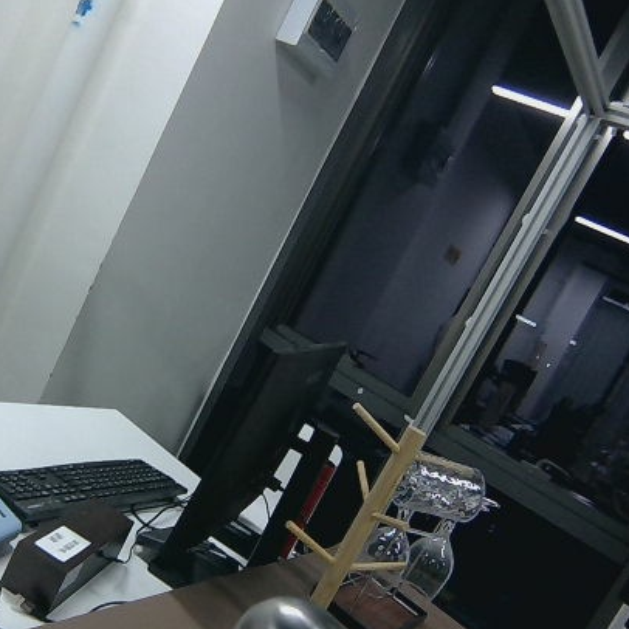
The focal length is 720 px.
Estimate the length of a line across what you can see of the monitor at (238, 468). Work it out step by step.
Real size: about 45.3 cm
Opposite edges: (168, 583), (317, 343)
Size in the image = sqrt((317 - 168)^2 + (583 - 343)^2) = 282 px
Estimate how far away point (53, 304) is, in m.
2.454
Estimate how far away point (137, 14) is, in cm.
239.2
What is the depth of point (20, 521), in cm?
109.7
